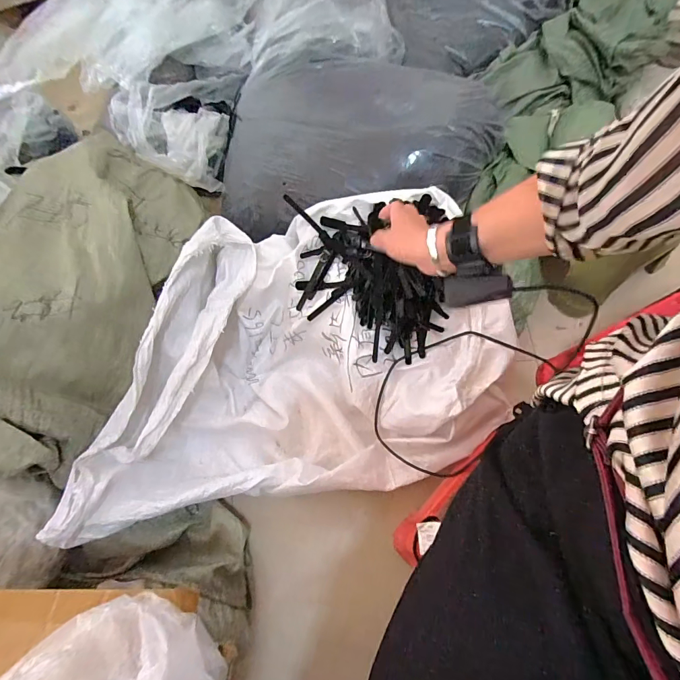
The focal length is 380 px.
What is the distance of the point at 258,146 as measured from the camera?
2.694 ft

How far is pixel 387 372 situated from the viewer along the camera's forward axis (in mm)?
646

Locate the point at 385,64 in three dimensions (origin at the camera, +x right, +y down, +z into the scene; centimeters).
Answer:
(9.9, -59.9, 83.6)

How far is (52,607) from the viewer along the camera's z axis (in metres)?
0.35

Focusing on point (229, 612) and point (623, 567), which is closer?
point (623, 567)

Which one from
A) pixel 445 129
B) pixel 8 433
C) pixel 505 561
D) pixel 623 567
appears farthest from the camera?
pixel 445 129

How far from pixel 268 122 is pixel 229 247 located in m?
0.31

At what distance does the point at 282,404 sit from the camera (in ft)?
2.34

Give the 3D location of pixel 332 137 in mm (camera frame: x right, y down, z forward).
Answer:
(-14, -413, 784)

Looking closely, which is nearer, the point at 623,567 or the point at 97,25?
the point at 623,567

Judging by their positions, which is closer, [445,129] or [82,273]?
[82,273]

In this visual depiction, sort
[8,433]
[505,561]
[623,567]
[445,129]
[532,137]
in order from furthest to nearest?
[532,137], [445,129], [8,433], [505,561], [623,567]

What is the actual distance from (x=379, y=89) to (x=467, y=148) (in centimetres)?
24.2

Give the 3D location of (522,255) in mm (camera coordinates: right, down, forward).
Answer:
(182, -84, 383)

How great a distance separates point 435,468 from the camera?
2.005ft

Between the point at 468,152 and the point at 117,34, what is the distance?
822 mm

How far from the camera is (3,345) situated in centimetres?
56.3

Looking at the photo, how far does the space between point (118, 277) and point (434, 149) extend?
602 mm

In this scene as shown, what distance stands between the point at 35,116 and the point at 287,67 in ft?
1.87

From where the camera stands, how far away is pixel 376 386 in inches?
25.50

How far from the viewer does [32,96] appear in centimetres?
87.4

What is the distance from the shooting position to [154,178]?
718 millimetres

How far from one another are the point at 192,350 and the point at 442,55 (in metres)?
0.89
